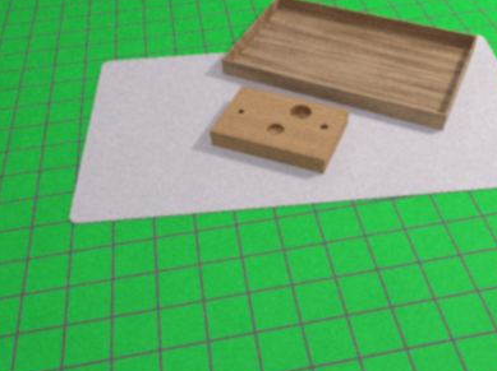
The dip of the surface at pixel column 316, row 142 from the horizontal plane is 0°.
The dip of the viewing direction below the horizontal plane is 47°.
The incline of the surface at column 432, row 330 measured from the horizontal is 0°.
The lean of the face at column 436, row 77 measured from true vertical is 90°.
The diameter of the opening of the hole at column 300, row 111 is 0.8 inches.
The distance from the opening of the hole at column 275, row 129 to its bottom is 0.2 inches.
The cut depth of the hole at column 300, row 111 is 0.4 inches.
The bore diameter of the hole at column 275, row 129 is 0.6 inches.
